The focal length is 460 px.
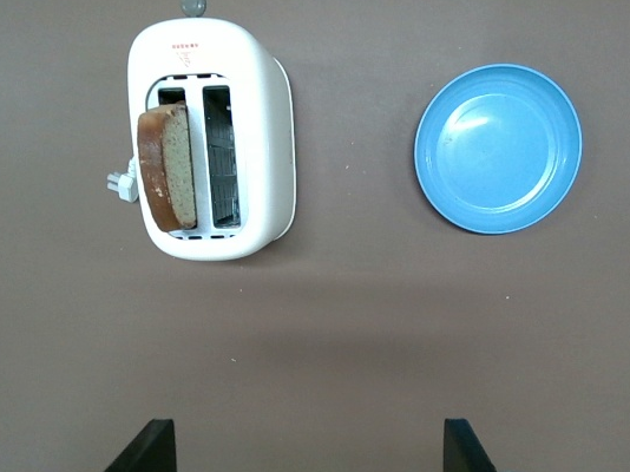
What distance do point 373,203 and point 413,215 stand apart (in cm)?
5.3

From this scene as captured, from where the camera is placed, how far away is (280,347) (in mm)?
619

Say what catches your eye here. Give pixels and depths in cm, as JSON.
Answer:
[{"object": "blue plate", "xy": [498, 148], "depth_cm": 54.9}, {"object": "white toaster", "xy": [260, 133], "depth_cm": 42.3}]

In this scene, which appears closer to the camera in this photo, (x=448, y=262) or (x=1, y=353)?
(x=448, y=262)

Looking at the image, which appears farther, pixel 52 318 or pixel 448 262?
pixel 52 318

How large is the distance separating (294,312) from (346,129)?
246mm

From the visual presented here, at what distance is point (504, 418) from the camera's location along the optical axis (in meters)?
0.606

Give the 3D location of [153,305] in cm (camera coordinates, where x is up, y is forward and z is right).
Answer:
(-9.4, 62.6, -21.7)

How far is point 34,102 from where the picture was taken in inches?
23.60

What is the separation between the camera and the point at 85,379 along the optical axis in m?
0.653

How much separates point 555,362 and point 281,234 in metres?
0.402

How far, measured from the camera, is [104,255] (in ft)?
2.041

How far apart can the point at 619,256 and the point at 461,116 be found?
10.75 inches

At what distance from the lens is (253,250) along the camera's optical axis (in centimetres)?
44.4

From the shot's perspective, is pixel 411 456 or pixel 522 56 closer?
pixel 522 56

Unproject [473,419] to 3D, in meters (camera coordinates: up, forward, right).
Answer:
(-0.254, 0.610, 0.220)

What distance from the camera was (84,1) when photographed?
0.575 meters

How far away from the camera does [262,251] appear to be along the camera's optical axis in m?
0.601
